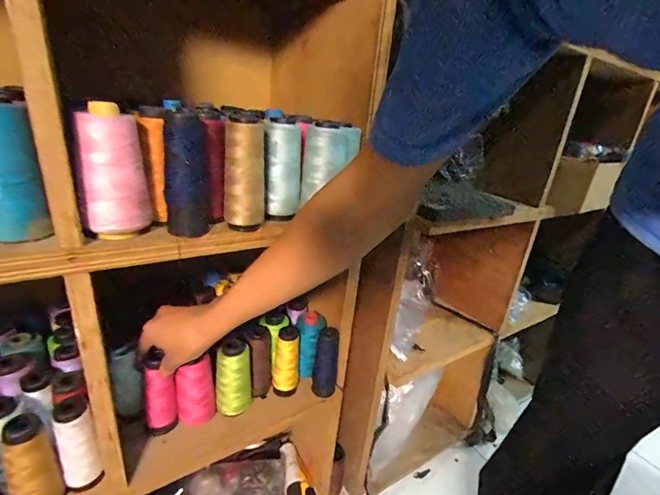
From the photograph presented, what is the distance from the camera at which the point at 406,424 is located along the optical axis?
0.836m

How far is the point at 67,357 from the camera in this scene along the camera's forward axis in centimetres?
45.7

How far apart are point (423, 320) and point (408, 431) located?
27.0 cm

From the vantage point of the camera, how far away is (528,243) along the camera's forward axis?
756mm

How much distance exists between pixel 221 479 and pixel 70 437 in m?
0.376

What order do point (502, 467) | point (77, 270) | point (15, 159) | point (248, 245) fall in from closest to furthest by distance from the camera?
point (15, 159) < point (77, 270) < point (248, 245) < point (502, 467)

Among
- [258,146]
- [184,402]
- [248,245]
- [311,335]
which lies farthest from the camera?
[311,335]

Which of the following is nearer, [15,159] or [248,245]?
[15,159]

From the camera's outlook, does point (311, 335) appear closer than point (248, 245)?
No

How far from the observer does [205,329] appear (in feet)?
1.306

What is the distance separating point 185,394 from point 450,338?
556 millimetres

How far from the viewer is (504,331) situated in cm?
82.6

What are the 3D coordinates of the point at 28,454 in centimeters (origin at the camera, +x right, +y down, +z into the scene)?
(-30.5, 21.0, 35.7)

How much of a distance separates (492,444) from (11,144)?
3.719 feet

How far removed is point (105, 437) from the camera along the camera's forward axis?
1.243 ft

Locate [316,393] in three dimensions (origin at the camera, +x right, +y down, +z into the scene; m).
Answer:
(-0.023, 0.251, 0.606)

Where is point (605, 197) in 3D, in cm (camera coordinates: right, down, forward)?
(54.2, -10.0, 69.5)

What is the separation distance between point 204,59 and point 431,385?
0.824 metres

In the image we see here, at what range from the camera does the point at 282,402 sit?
1.882 ft

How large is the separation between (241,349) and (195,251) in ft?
0.671

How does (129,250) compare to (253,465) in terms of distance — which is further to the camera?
(253,465)

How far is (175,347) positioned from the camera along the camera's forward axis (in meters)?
0.404

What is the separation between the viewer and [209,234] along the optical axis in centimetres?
36.5
